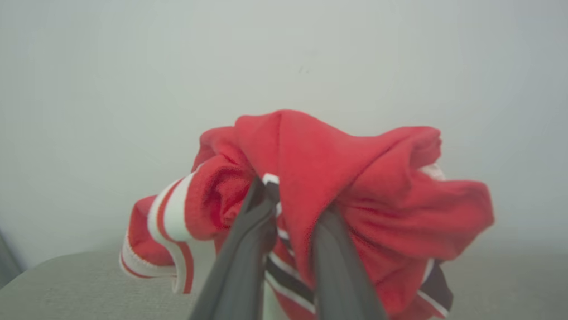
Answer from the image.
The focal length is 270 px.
Work out how far point (23, 285) is from the camera's viewpoint. Measure in metres. Answer in JSON.
=> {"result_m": 0.372}
Which has the lower depth value, point (509, 226) or point (196, 69)? Answer in JSON.
=> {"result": "point (196, 69)"}
Say the depth of point (130, 104). Measure in metres. Answer in JSON.
=> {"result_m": 0.481}
How far is point (156, 80) to point (164, 302), in metres? Answer in JSON.
=> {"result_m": 0.337}
Where along the depth axis is point (164, 302), counting from the camera, in metres? Answer in JSON.
=> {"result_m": 0.345}
Give me the direct distance from point (509, 226) to point (1, 172). Measure in metres. Answer in JSON.
=> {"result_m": 1.059}
Check which of point (156, 80) and point (1, 172) is farther from the camera. Answer in JSON.
=> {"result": "point (1, 172)"}
